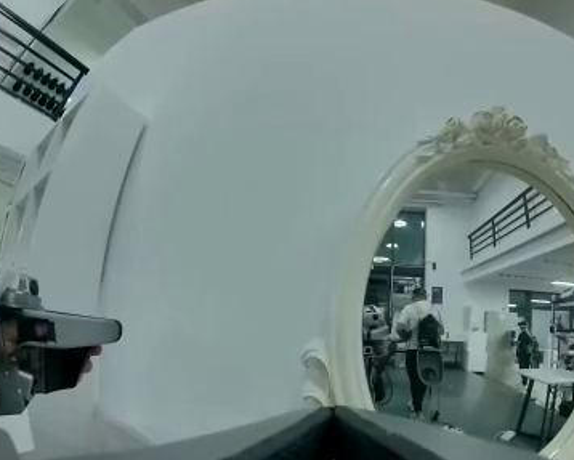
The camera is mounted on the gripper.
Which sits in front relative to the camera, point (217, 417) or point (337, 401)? point (337, 401)
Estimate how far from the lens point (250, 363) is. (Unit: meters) 0.439
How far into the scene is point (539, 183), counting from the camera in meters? 0.313
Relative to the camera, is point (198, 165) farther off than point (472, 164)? yes
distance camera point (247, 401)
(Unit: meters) 0.413
